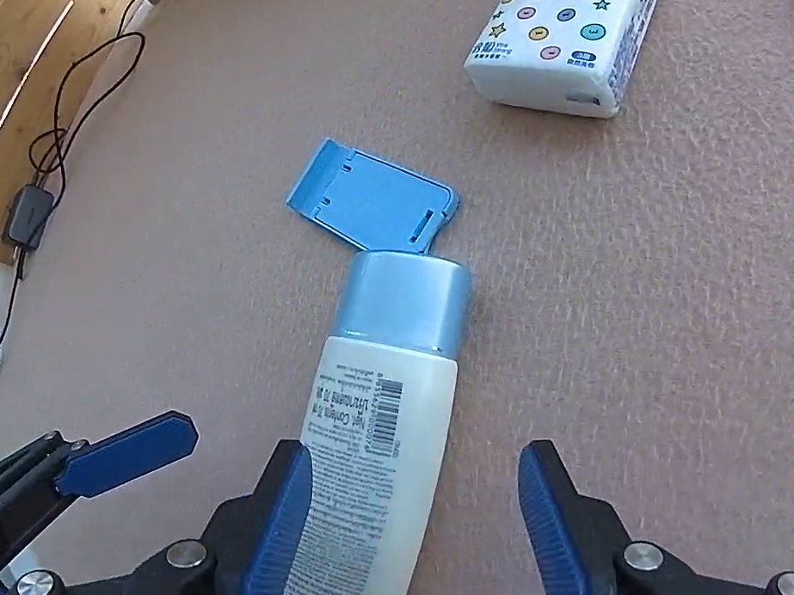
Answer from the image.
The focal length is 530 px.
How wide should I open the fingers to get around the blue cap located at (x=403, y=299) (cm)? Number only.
3.9
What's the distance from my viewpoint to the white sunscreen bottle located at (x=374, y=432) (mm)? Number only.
149
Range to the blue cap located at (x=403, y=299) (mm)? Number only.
157
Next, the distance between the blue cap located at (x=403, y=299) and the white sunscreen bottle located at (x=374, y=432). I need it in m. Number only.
0.040
